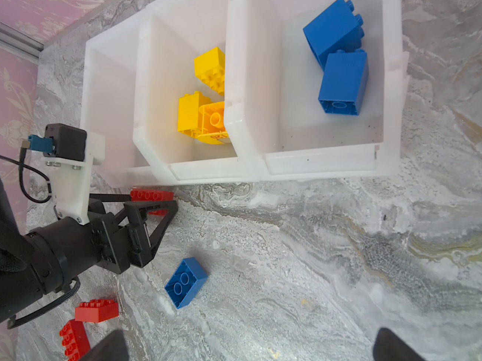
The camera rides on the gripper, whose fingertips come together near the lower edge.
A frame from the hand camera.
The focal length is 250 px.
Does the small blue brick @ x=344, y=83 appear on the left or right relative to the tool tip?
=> Right for the small blue brick @ x=344, y=83.
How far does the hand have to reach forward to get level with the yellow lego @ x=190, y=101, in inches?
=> Approx. 9.9 inches.
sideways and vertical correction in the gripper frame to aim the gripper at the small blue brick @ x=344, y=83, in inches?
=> It's 3.2 inches right and 3.0 inches up.
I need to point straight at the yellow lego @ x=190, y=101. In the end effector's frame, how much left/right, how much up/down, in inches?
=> It's 2.5 inches left and 2.1 inches up.
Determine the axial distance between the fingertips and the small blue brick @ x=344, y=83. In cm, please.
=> Around 16.6 centimeters to go.
